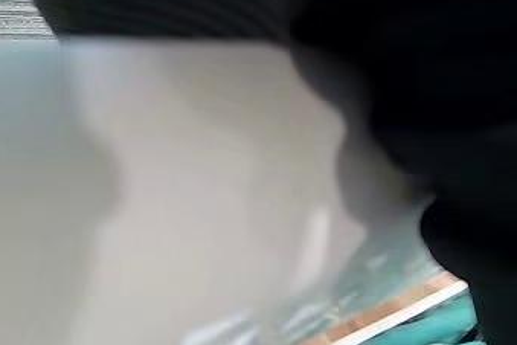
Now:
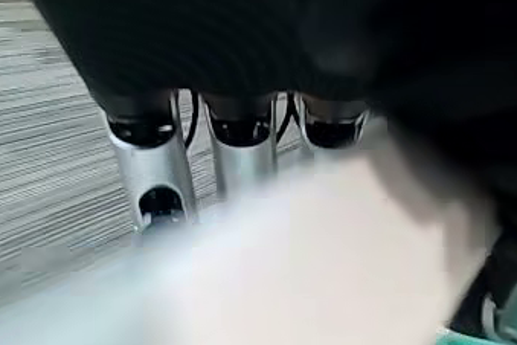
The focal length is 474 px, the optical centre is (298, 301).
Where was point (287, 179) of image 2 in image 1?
moved
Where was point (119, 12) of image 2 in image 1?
on the gripper
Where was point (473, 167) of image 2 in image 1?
on the gripper
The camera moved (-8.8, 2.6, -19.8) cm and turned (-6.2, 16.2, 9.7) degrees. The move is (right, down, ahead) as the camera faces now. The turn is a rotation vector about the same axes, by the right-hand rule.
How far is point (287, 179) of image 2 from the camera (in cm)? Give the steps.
Match in image 1: it moved, so can't triangulate
Depth by eye: about 6.9 cm
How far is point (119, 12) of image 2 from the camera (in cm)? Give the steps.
Match in image 1: it moves with the camera, so can't triangulate
Depth by eye: about 6.7 cm
